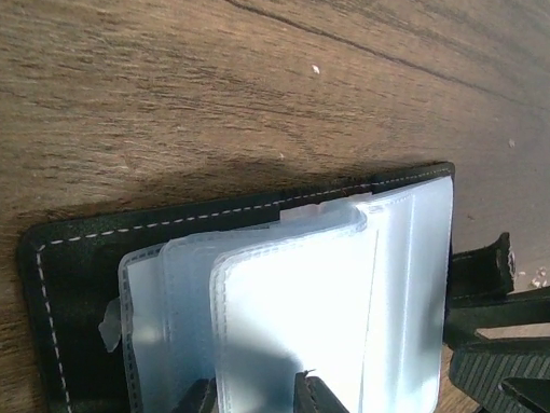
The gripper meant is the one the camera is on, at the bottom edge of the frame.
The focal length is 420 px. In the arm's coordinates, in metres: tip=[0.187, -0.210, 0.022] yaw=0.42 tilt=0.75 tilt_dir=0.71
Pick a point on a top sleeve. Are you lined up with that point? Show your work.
Top sleeve: pixel (296, 299)
Spot straight below the gripper: (259, 402)
Gap right in the image ≈ 0.007 m
Gap up in the image ≈ 0.024 m
Image right, in the arm's axes = (cos(yaw), sin(yaw)) = (cos(0.42), sin(0.42)) = (0.913, 0.408)
Image up, in the arm's axes = (-sin(yaw), cos(yaw)) = (-0.408, 0.913)
Move = gap right × image right + gap up × image up = 0.007 × (0.913, 0.408) + 0.024 × (-0.408, 0.913) = (-0.003, 0.025) m
Goal = tip + move = (0.187, -0.210) + (-0.003, 0.025) = (0.184, -0.185) m
Length of the move = √((-0.003)² + 0.025²) = 0.025 m
Lined up (within 0.02 m)? 0.025 ≥ 0.02, so no
